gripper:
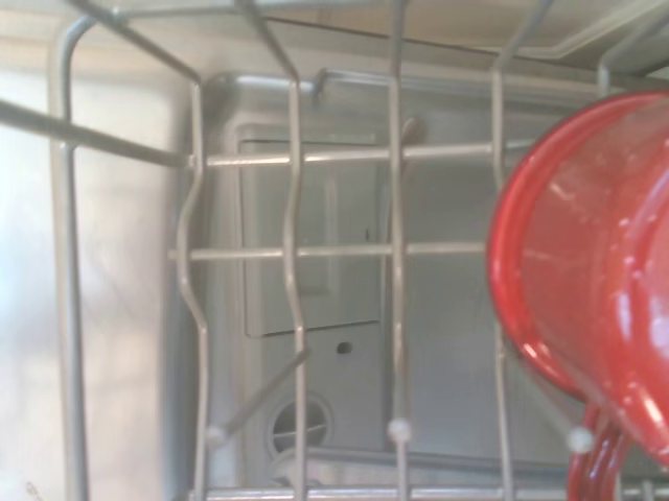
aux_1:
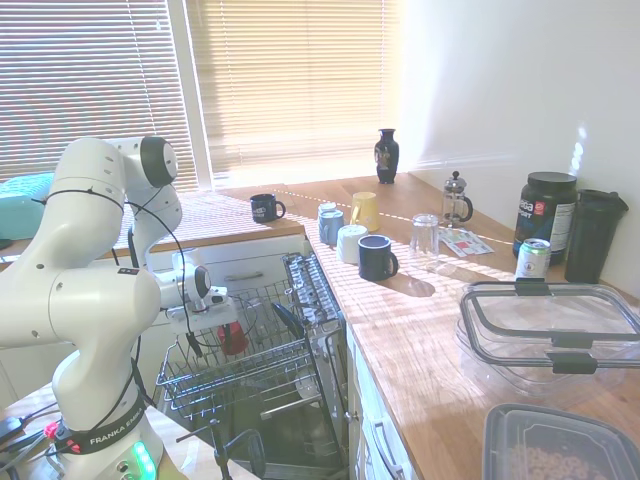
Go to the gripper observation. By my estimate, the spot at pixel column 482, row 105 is 39.1cm from the camera.
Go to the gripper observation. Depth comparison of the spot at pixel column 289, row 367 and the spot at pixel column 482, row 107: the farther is the spot at pixel column 482, row 107.
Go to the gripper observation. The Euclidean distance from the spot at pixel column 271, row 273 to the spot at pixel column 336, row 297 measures 3.9cm.
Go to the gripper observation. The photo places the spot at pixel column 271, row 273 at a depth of 32.6cm.
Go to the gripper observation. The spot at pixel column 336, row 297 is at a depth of 34.0cm.
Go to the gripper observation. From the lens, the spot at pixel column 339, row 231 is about 33.9cm away.
